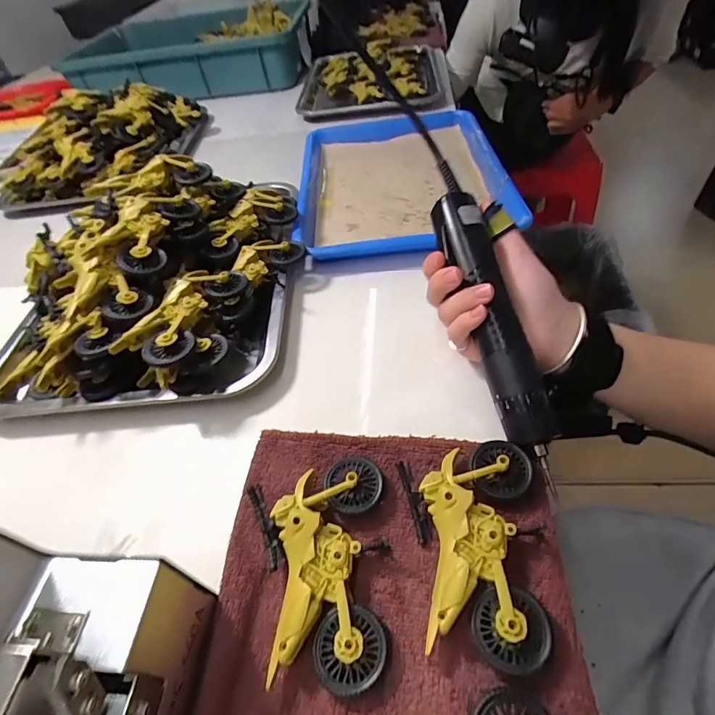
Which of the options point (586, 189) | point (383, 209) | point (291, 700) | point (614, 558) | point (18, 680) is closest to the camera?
point (18, 680)

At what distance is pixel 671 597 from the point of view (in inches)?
12.97

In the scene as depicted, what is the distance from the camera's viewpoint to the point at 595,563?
0.35 meters

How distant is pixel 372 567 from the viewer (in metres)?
0.24

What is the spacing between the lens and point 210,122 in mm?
729

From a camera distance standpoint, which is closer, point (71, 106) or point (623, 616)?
point (623, 616)

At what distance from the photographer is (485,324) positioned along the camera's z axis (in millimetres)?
293

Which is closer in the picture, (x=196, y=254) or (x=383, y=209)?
(x=196, y=254)

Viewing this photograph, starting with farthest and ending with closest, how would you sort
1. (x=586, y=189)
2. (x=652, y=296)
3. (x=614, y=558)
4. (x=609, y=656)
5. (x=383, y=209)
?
(x=652, y=296)
(x=586, y=189)
(x=383, y=209)
(x=614, y=558)
(x=609, y=656)

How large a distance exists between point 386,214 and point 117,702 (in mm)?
469

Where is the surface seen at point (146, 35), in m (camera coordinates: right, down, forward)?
(-0.478, -0.729, 0.946)

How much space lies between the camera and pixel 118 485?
0.993 ft

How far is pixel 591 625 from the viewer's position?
1.088ft

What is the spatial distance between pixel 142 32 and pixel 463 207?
1046mm

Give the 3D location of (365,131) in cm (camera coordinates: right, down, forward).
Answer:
(1.3, -35.6, 65.8)

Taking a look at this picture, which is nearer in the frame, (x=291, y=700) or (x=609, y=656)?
(x=291, y=700)

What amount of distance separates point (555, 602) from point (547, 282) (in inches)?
8.20

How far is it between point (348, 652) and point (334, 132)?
25.62 inches

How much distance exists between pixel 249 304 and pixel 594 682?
0.41m

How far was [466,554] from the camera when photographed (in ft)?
0.75

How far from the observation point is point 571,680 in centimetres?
19.7

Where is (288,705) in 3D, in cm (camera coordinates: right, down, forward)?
(-3.4, 17.2, 20.6)

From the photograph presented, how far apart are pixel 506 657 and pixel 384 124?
2.216 feet
